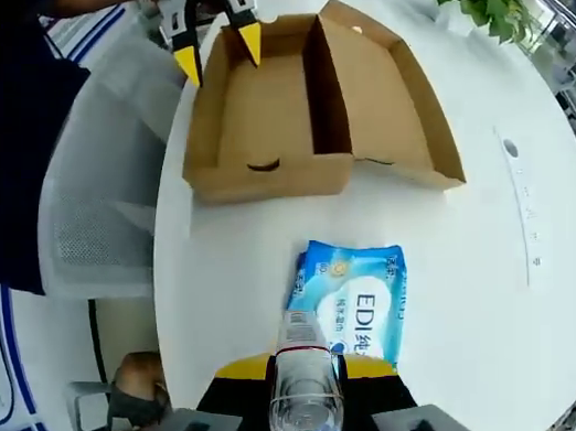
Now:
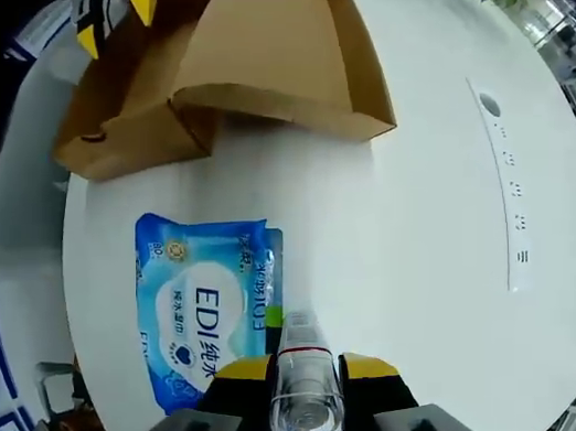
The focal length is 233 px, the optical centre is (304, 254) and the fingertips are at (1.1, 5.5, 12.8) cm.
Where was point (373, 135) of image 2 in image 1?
[449, 187]
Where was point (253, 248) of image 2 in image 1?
[398, 265]
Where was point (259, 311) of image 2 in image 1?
[403, 307]
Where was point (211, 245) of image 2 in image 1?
[369, 263]
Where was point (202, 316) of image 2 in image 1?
[361, 315]
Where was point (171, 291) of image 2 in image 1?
[335, 299]
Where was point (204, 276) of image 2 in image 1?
[364, 285]
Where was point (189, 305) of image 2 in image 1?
[351, 308]
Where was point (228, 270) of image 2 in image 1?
[381, 281]
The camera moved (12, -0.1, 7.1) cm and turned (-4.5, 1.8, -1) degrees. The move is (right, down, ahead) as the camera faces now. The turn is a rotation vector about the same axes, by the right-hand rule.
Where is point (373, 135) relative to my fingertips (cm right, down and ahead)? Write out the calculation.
Same point in image 1: (449, 187)
Lens distortion: too large to triangulate
Depth: about 17.0 cm
Right of the camera: about 5.8 cm
Down from the camera: about -9.9 cm
Offset = (right, down, depth) - fingertips = (5.8, -9.9, 17.0) - (1.1, 5.5, 12.8) = (4.7, -15.4, 4.2) cm
If I closed now, would that point be between the fingertips? no
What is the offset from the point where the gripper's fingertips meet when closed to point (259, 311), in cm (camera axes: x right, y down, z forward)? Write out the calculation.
Same point in image 1: (403, 307)
Lens distortion: too large to triangulate
Depth: about 15.0 cm
Right of the camera: about -3.0 cm
Down from the camera: about 3.8 cm
Offset = (right, down, depth) - fingertips = (-3.0, 3.8, 15.0) - (1.1, 5.5, 12.8) = (-4.1, -1.7, 2.2) cm
If I closed now, would that point be between the fingertips? no
